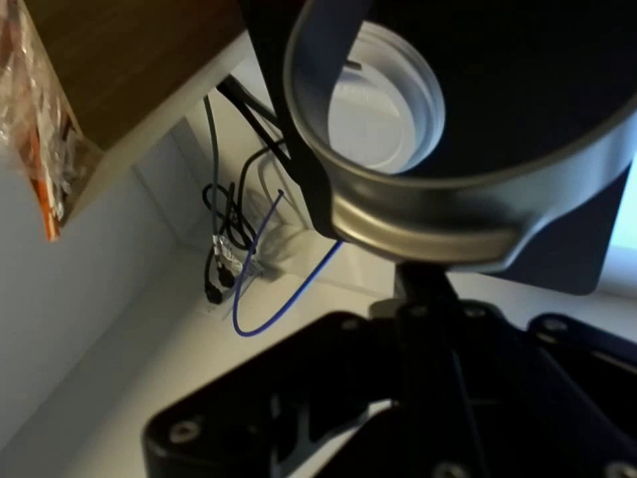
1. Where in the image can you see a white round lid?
(375, 120)
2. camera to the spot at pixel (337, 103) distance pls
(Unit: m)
0.259
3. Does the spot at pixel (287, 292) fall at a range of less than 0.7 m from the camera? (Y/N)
N
